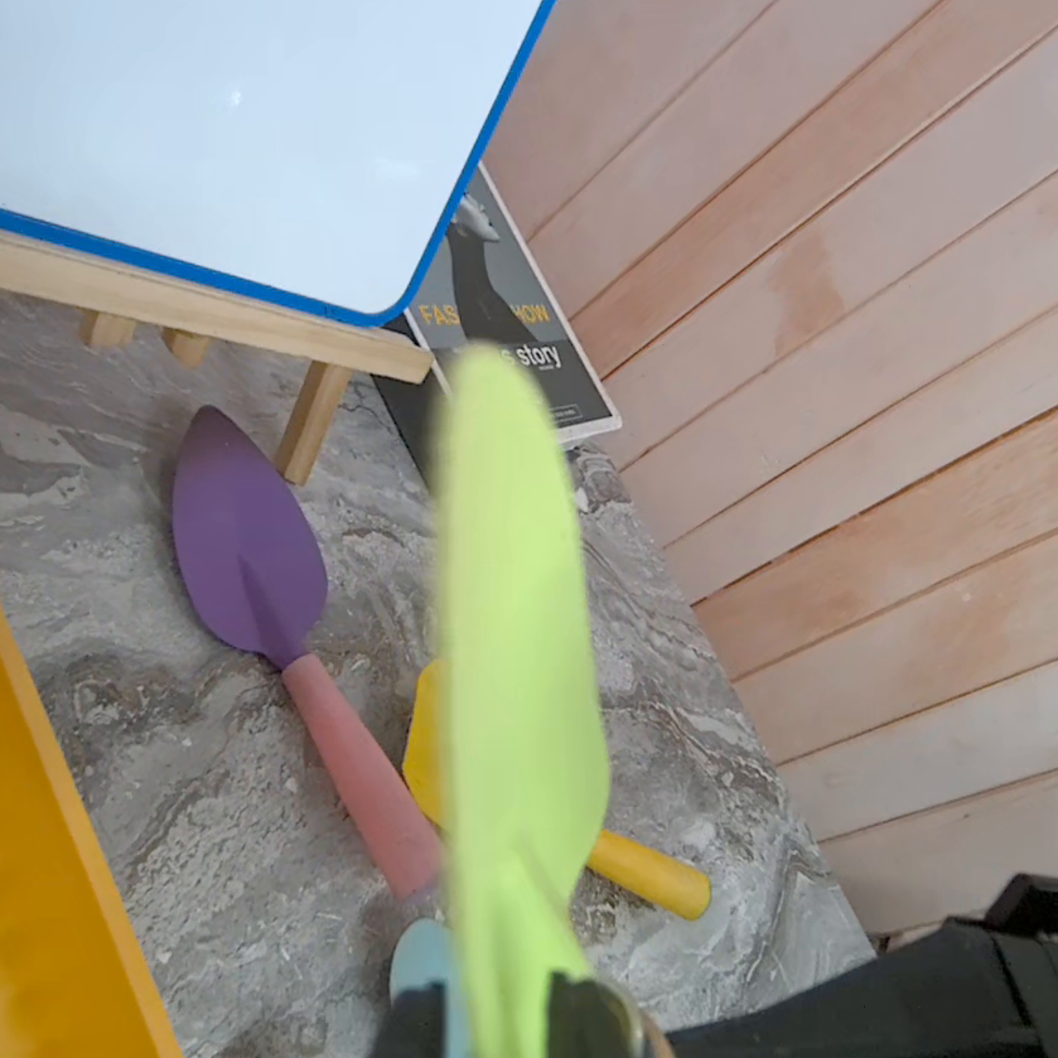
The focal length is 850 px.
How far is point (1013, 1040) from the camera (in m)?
0.149
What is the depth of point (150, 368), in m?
0.381
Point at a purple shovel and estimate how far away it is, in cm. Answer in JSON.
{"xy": [245, 544], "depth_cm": 36.5}
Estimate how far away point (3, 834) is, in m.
0.230
